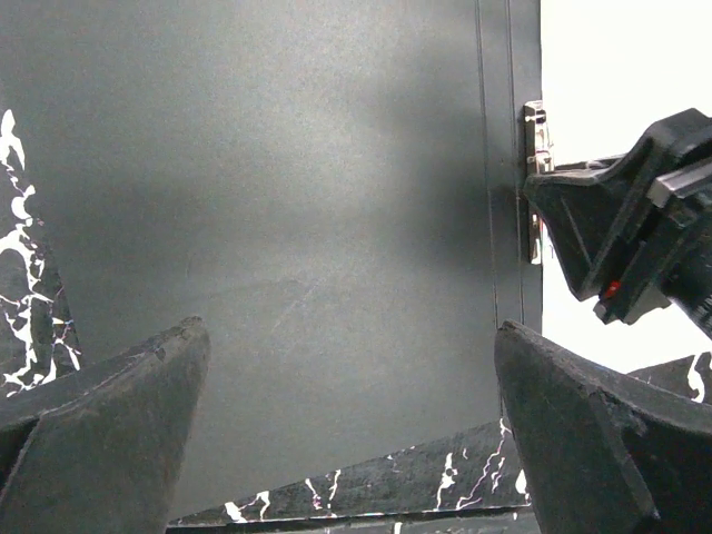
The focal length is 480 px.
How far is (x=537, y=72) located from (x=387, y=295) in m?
0.158

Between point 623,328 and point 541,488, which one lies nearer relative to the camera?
point 541,488

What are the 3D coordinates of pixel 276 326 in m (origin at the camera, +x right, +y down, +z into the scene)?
(-0.044, 0.033, 0.267)

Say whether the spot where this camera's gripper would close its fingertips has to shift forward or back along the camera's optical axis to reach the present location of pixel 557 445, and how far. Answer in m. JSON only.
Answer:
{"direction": "back", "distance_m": 0.046}

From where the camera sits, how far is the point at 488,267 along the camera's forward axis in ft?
0.981

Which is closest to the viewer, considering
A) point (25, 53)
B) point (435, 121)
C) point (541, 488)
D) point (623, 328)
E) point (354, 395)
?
point (541, 488)

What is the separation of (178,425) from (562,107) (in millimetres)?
274

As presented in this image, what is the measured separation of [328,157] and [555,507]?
0.197m

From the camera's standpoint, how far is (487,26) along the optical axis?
267mm

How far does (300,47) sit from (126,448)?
0.679ft

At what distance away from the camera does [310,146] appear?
0.252 m

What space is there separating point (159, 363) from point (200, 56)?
0.562 feet

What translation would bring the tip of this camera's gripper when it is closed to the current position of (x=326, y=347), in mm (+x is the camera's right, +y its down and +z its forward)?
(-15, 27, 129)

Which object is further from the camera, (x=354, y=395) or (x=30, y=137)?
(x=354, y=395)

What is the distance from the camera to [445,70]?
0.265 m

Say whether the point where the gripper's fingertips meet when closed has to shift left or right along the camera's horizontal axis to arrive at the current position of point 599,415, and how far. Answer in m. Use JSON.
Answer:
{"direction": "right", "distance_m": 0.046}

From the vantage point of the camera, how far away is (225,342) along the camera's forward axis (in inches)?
10.26

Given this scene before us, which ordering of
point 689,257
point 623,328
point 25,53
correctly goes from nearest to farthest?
point 689,257 < point 25,53 < point 623,328

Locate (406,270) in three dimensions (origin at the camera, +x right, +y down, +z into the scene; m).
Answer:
(0.030, 0.002, 0.283)

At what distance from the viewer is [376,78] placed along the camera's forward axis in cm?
25.5

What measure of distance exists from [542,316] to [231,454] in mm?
214

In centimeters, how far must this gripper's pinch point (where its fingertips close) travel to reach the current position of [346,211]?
12.6

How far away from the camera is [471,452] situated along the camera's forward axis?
0.328 meters

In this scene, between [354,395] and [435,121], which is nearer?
[435,121]

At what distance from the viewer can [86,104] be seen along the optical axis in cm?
21.9

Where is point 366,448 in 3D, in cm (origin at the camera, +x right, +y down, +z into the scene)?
(0.7, 11.4, 30.1)

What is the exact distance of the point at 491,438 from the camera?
330 millimetres
